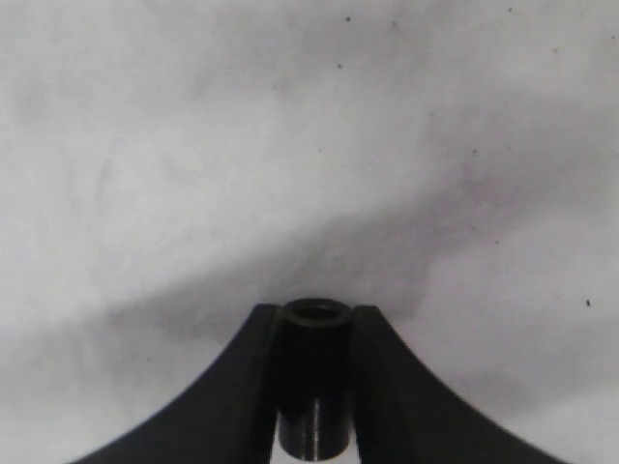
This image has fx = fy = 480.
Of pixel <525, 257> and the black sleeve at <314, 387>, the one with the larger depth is pixel <525, 257>.
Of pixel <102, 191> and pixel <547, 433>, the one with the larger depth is pixel <547, 433>.
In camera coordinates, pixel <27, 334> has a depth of 4.7 in.
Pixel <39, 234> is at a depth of 4.5 in.
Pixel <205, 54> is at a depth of 4.4 in.
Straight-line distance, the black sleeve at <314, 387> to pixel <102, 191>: 2.6 in.
